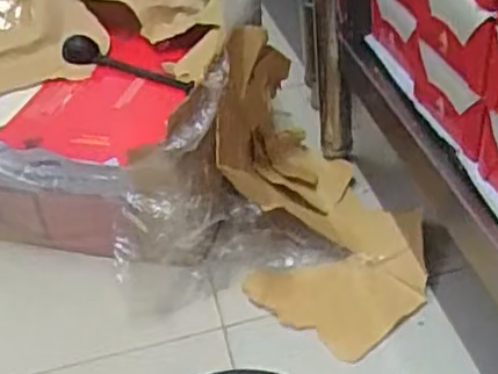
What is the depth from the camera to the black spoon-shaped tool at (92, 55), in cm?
82.8
